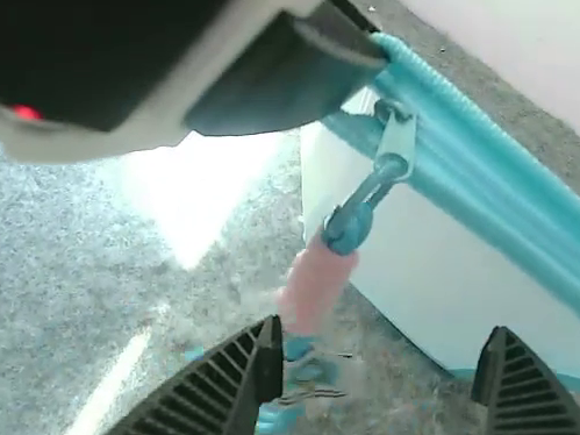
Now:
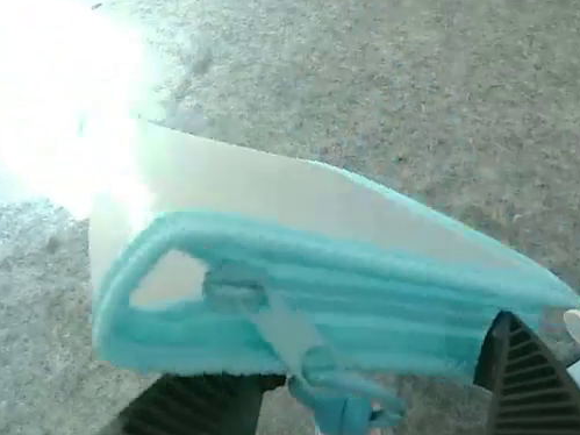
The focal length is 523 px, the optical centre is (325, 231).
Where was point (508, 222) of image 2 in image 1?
hidden
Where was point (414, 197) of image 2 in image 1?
hidden
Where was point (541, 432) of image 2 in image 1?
on the gripper
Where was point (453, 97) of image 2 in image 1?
hidden
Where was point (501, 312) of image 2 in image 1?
on the gripper
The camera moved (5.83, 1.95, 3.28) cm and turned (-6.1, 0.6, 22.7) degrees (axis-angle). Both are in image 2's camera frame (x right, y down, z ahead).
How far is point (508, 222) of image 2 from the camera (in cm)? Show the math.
Match in image 1: hidden, so can't triangulate
Depth ≈ 27.4 cm
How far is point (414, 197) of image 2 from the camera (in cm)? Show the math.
Match in image 1: hidden, so can't triangulate
Depth ≈ 29.0 cm
